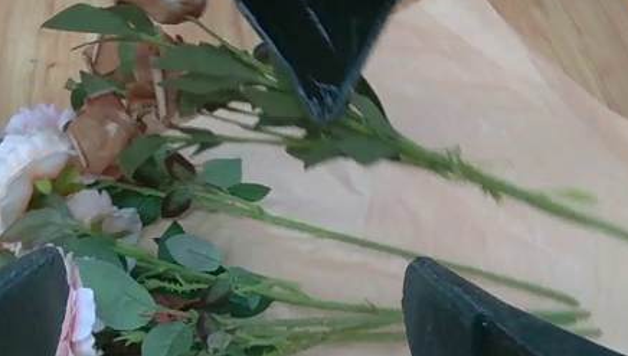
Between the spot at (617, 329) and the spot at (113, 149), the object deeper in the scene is the spot at (617, 329).
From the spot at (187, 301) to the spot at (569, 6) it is 20.9 inches.
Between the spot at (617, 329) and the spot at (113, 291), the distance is 15.0 inches.
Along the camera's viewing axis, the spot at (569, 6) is 27.1 inches out.
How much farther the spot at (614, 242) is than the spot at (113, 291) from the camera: 8.0 inches.
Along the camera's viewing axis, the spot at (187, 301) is 15.4 inches out.
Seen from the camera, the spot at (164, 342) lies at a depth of 13.3 inches.
